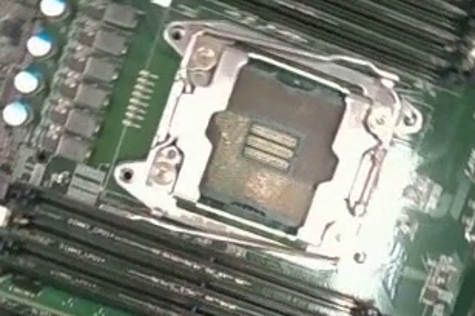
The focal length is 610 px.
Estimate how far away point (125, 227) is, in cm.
22.6
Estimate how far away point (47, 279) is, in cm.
22.4
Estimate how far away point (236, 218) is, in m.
0.225
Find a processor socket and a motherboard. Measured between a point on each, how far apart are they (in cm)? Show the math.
Processor socket: pixel (276, 131), depth ≈ 22.8 cm
Motherboard: pixel (193, 122), depth ≈ 22.1 cm
Gap in the image plane ≈ 3.1 cm
Depth gap = 22.8 − 22.1 = 0.7 cm
Distance = √(gap in the image plane² + depth gap²) = √(3.1² + 0.7²) = 3.2 cm
